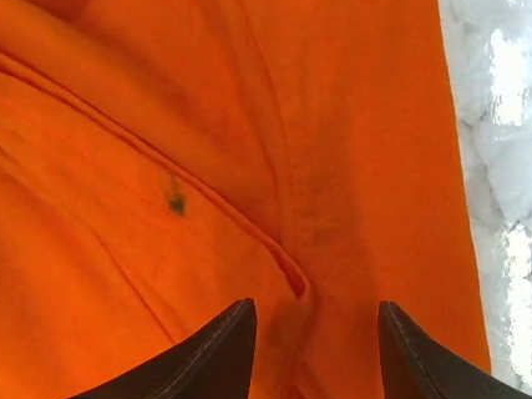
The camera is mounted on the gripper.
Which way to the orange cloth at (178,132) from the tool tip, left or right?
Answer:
Left.
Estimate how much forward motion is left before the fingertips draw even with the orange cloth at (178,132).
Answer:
0.06 meters.
